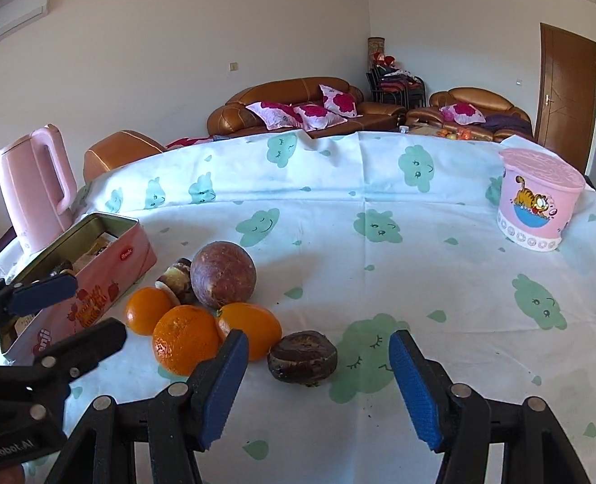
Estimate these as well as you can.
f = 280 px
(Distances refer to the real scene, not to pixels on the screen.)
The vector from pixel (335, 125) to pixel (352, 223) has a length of 2.366 meters.
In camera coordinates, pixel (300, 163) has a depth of 0.338 meters.
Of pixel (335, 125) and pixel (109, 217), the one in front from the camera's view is pixel (109, 217).
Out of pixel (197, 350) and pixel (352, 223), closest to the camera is pixel (197, 350).
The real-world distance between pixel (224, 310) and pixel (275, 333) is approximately 0.033 meters.
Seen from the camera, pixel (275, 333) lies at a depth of 0.153 meters.
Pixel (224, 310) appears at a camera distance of 0.156 meters.
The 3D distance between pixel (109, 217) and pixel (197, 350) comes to 0.255 meters.
